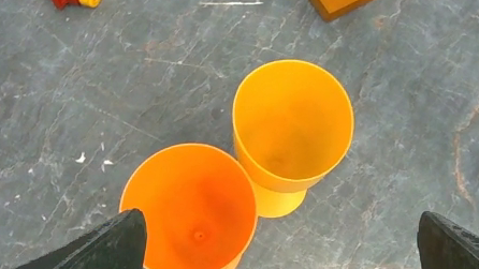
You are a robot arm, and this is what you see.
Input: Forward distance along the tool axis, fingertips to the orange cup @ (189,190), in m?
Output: about 0.125 meters
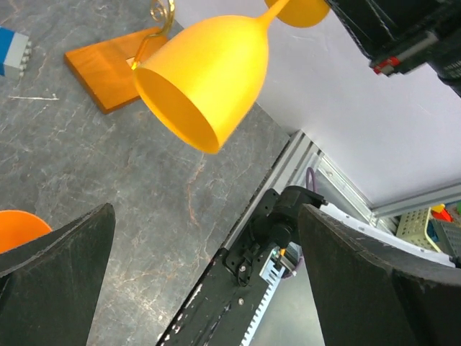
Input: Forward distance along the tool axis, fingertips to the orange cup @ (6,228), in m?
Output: about 0.068 meters
